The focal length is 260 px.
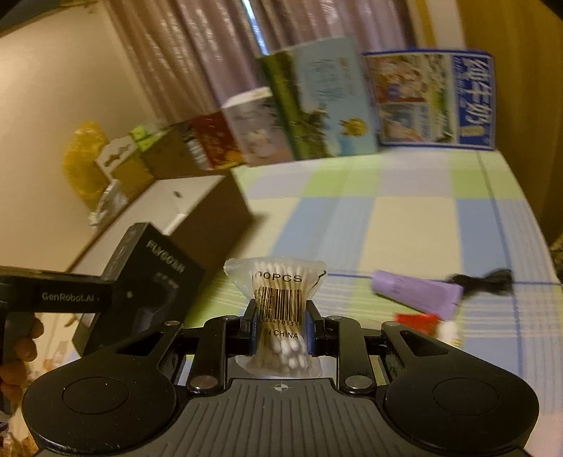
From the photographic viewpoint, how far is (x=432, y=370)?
0.182 ft

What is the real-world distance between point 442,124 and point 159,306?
0.593 metres

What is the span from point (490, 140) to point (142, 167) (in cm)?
132.6

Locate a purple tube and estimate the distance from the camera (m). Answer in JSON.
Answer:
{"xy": [419, 294], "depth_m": 0.266}

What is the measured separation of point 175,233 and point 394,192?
0.365m

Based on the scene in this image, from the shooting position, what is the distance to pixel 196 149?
1489mm

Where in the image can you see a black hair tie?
(493, 278)

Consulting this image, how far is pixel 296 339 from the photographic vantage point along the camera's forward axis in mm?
121

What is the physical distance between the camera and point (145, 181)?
1.146m

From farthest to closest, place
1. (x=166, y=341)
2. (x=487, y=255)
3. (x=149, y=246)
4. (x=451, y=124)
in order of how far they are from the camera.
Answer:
(x=451, y=124) > (x=487, y=255) > (x=149, y=246) > (x=166, y=341)

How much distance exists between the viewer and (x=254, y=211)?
0.522 metres

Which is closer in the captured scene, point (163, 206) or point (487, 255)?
point (487, 255)

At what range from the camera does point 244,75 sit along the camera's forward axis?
1349mm

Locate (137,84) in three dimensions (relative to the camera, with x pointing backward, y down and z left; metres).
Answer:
(-1.515, -1.200, 1.101)

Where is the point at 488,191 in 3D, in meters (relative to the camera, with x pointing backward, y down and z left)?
(-0.350, -0.089, -0.363)

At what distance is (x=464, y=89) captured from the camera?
0.362 meters

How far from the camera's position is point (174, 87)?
1519mm

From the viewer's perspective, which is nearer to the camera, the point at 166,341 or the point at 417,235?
the point at 166,341

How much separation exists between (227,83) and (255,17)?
19.05 inches
